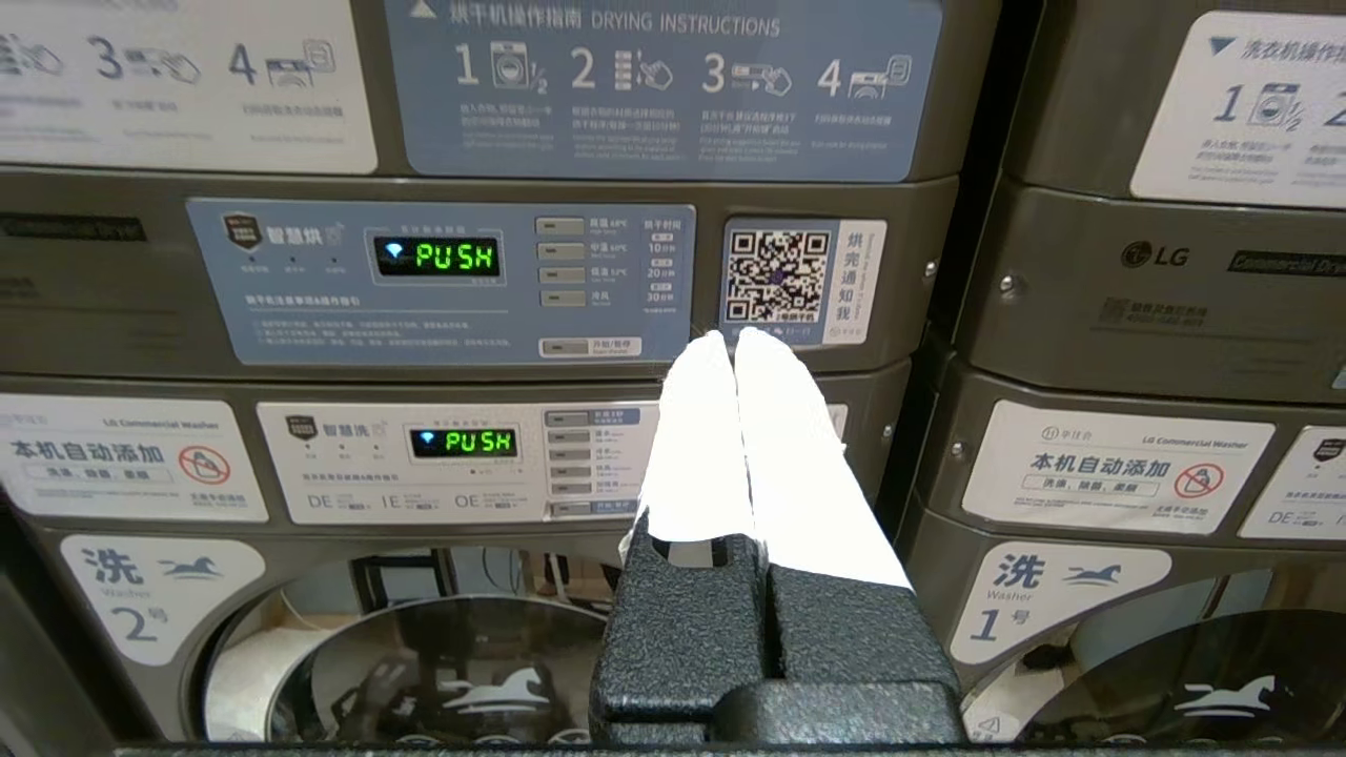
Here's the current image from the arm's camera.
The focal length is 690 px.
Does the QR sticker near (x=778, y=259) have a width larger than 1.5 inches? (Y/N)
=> Y.
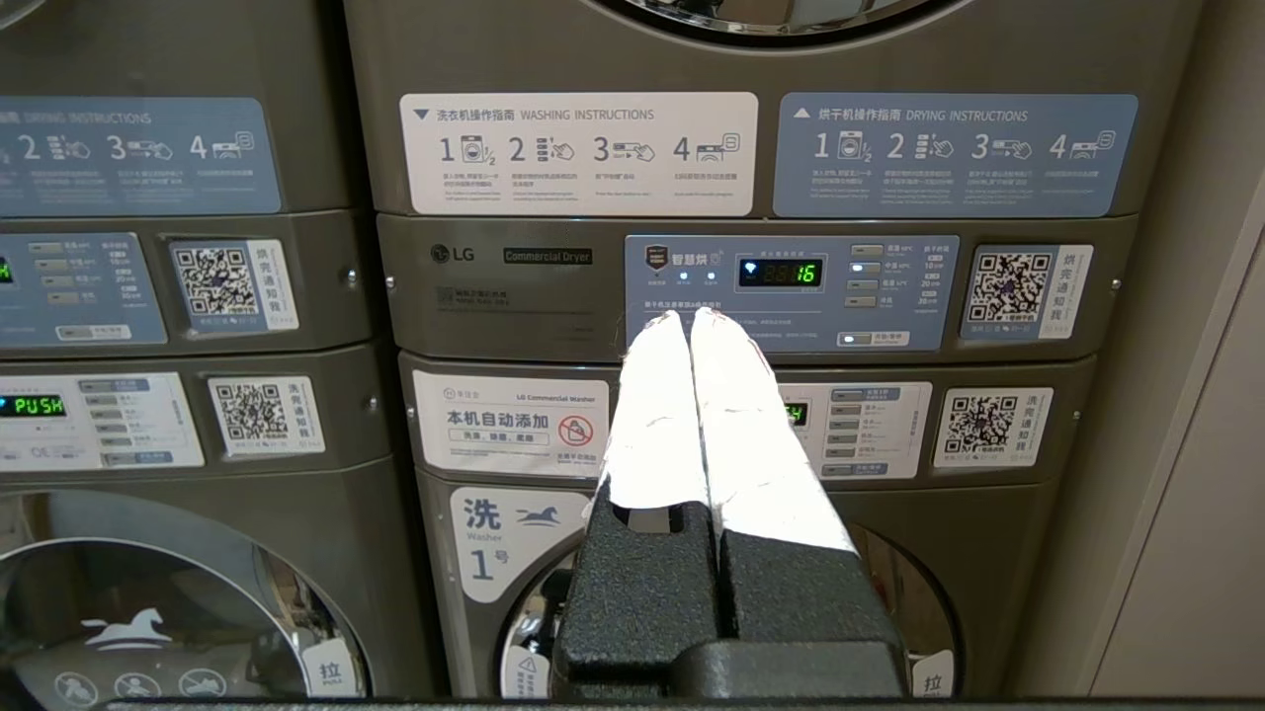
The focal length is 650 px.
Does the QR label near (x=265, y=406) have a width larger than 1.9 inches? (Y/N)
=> Y.
